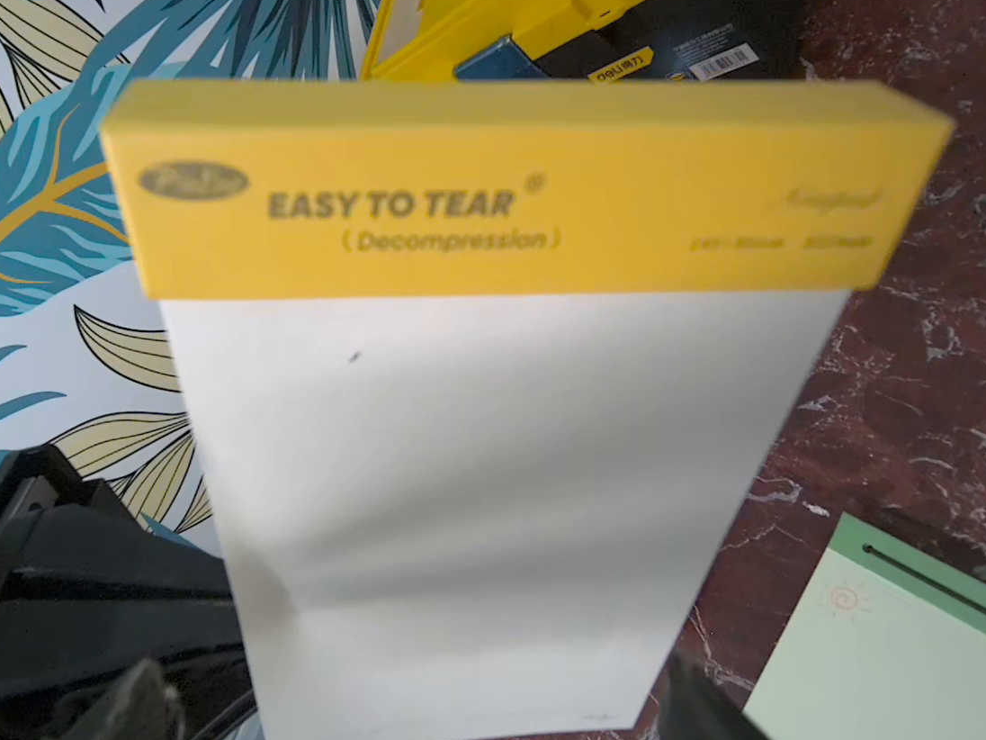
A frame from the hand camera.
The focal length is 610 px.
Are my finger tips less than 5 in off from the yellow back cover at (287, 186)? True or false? True.
